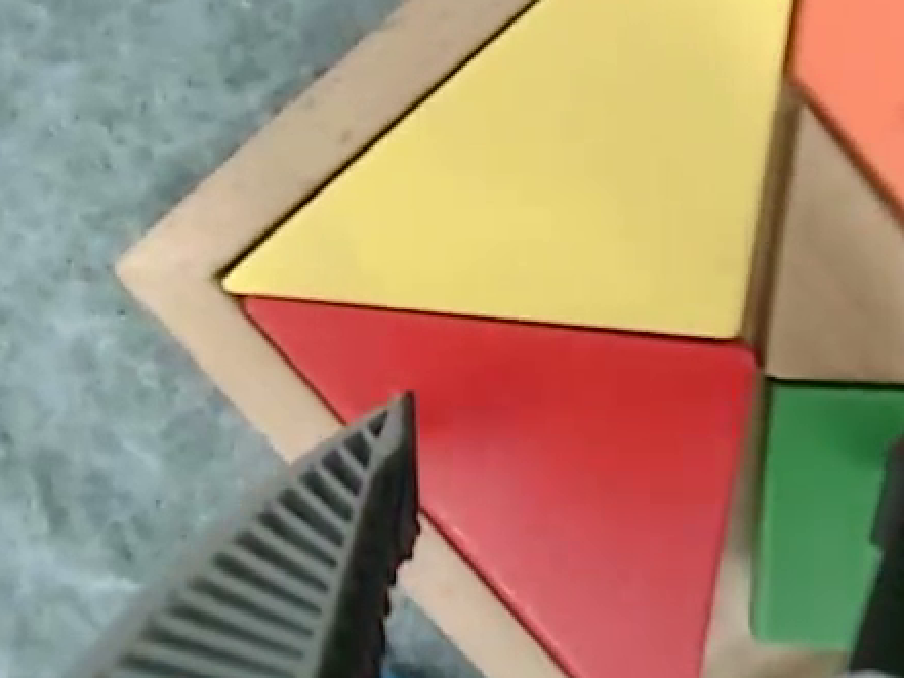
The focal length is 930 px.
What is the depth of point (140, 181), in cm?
11.6
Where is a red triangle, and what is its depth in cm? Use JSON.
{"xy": [560, 494], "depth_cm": 12.2}
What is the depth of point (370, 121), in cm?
10.6
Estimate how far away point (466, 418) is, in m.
0.119
